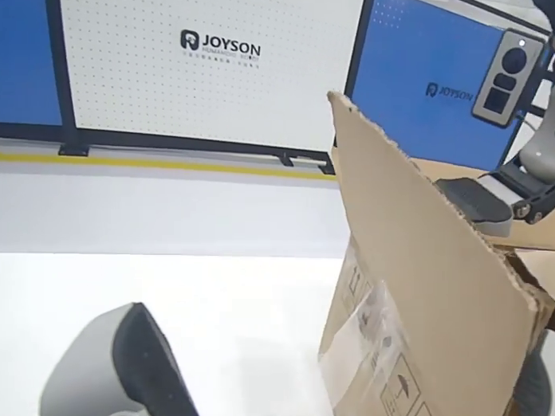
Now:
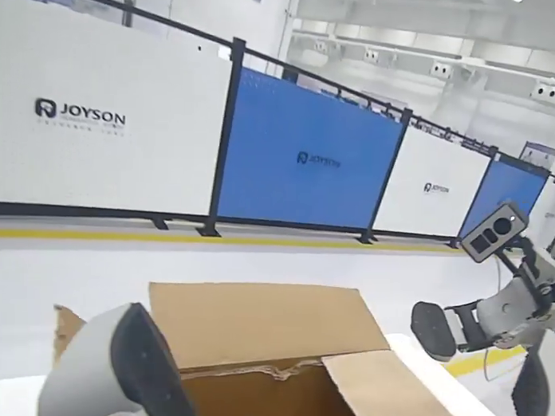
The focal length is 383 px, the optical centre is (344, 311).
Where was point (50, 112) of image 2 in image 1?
[194, 44]
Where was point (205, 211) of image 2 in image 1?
[328, 147]
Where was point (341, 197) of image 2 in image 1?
[471, 134]
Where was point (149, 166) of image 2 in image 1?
[278, 100]
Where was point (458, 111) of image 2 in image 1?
out of view
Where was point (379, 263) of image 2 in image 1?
hidden
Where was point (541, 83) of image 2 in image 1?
out of view
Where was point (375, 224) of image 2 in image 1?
hidden
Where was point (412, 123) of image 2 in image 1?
out of view
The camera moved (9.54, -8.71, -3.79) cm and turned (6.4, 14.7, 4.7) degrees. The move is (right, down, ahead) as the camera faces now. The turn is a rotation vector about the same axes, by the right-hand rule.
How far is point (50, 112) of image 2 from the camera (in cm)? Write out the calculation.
Same point in image 1: (194, 44)
Lens distortion: too large to triangulate
Estimated depth ≈ 177.4 cm
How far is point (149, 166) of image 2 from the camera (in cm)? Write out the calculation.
Same point in image 1: (278, 100)
Lens distortion: small
Without the rotation = (278, 100) rotated by (-6.4, -14.7, -4.7) degrees = (160, 148)
Disparity in y = 148 - 166 = -18 px
Pixels from centre = 148 - 311 = -163 px
Depth = (focal length × move down - pixels from centre × move ahead) / disparity = (383 × (-8.71) - (-163) × (-3.79)) / (-18) = (-3335.93 - 617.77) / (-18) = -3953.7 / (-18) = 219.6 cm
